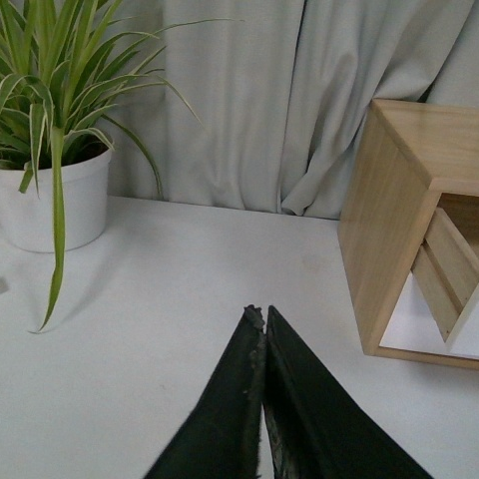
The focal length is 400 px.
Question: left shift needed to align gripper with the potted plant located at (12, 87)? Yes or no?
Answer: Yes.

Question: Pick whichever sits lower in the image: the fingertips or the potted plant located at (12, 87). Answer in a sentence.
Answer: In the image, the fingertips appear lower than the potted plant located at (12, 87).

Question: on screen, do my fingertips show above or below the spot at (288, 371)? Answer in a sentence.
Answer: In the photo, the fingertips are above the spot at (288, 371).

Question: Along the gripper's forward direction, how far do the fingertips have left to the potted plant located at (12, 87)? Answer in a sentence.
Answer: Projected onto the approach axis, the distance from the fingertips to the potted plant located at (12, 87) comes to 259mm.

